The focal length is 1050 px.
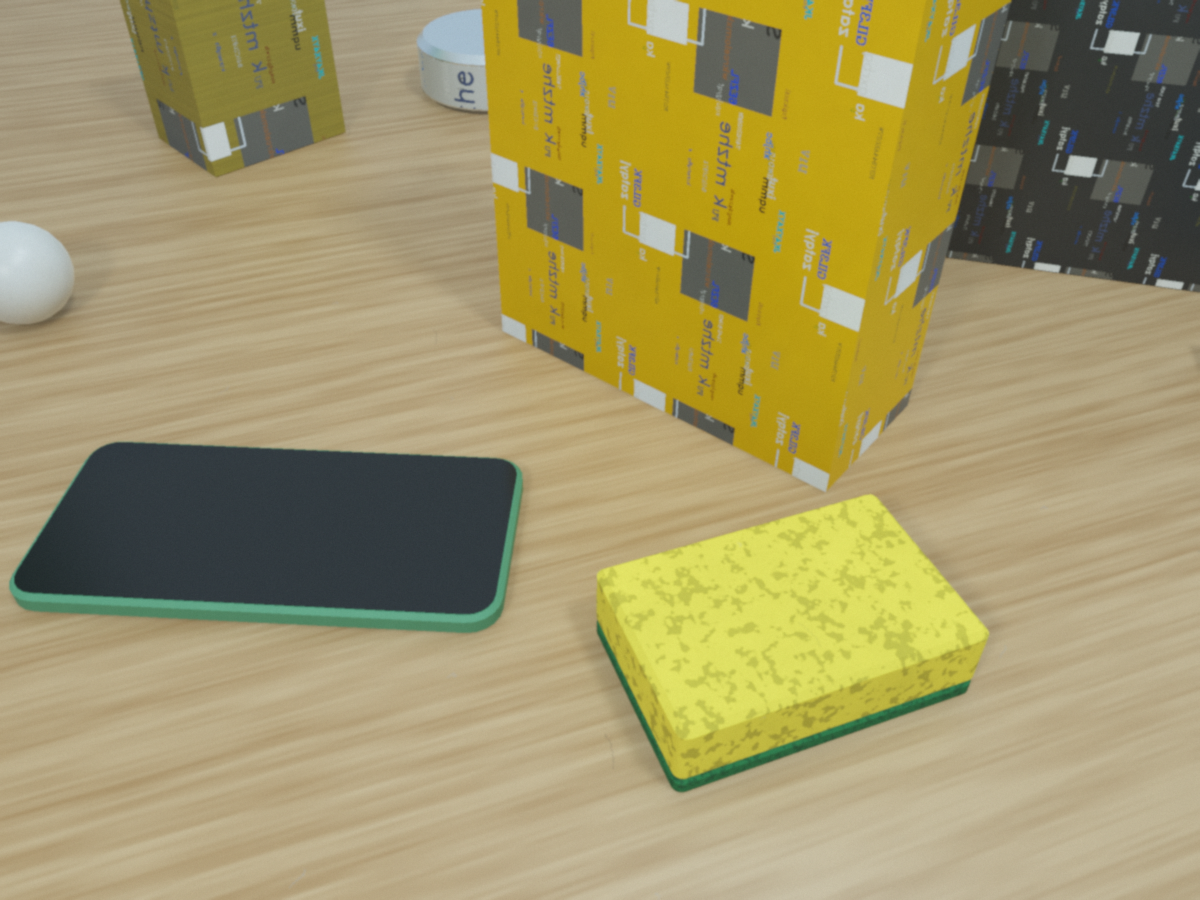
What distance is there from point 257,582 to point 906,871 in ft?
0.686

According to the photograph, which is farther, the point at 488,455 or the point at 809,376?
the point at 488,455

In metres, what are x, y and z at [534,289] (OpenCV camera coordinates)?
(-0.026, -0.065, 0.423)

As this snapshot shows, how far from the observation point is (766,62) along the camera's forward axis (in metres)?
0.303

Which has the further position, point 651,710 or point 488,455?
point 488,455

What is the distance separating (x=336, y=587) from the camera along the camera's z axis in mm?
332

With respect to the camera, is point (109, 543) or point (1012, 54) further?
point (1012, 54)

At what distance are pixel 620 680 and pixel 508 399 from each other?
0.143 m

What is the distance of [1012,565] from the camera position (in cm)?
35.2

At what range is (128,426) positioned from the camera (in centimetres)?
40.4

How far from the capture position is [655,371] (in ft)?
1.320

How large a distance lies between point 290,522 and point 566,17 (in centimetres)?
19.0

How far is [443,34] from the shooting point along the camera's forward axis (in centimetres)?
62.1

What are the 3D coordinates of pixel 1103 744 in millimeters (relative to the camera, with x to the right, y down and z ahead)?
(144, 84, 300)

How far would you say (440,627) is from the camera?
32.6 cm

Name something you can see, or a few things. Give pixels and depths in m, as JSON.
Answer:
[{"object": "sponge", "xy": [783, 638], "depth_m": 0.292}]

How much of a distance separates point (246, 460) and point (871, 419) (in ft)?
0.744

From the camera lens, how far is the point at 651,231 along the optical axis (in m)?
0.366
